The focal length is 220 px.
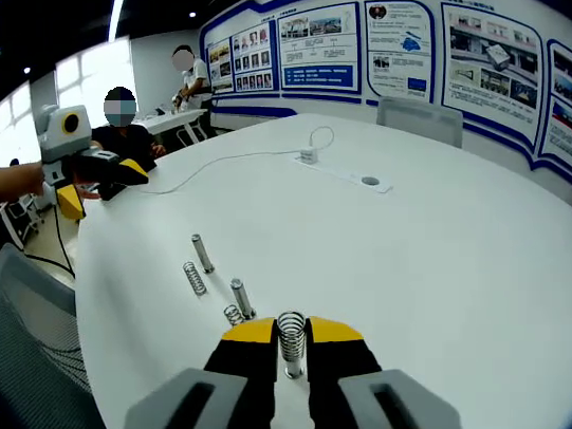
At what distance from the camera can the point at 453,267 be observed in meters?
0.24

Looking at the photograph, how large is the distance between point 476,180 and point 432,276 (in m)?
0.44

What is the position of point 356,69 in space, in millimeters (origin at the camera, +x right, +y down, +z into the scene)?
(704, -1475, 1827)

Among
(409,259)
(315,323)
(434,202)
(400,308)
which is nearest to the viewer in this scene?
(315,323)

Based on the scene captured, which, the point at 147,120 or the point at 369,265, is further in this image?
the point at 147,120

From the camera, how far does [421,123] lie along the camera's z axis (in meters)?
0.82

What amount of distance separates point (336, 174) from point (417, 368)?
16.22 inches

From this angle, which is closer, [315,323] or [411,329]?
[315,323]

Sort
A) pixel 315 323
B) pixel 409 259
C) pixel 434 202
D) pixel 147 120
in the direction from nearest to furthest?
pixel 315 323
pixel 409 259
pixel 434 202
pixel 147 120

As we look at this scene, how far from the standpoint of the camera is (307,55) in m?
2.12

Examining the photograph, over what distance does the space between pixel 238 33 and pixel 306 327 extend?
3986 mm

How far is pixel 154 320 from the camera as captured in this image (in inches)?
8.30

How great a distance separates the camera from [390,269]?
254 mm

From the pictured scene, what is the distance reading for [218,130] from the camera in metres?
4.33

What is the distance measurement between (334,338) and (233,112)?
4256 mm

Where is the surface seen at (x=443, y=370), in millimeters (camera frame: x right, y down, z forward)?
(151, 153, 134)

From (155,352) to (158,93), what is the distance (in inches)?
189.58

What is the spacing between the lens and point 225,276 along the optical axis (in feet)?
0.88

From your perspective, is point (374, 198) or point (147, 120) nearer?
point (374, 198)

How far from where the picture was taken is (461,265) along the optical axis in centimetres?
23.7

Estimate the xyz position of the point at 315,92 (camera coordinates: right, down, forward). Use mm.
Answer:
(340, -1446, 2343)

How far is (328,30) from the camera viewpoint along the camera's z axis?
5.769 ft

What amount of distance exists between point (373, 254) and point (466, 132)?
193.6 cm
